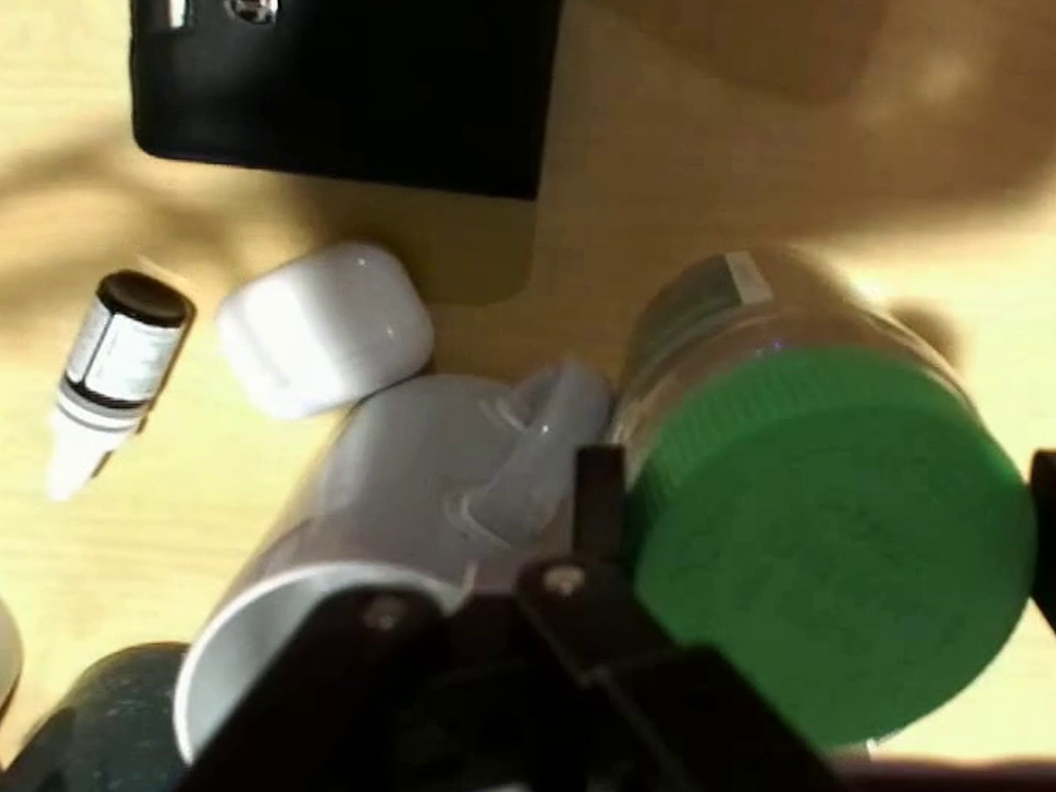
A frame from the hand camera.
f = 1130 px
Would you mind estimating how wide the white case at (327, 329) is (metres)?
About 0.059 m, judging by the image.
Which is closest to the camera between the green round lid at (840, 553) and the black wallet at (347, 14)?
The green round lid is closer.
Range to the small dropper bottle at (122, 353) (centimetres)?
Somewhere near 31.8 cm.
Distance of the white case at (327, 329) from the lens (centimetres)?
Roughly 32.4 cm from the viewpoint.
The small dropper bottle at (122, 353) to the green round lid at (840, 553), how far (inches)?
Approximately 9.5 in.
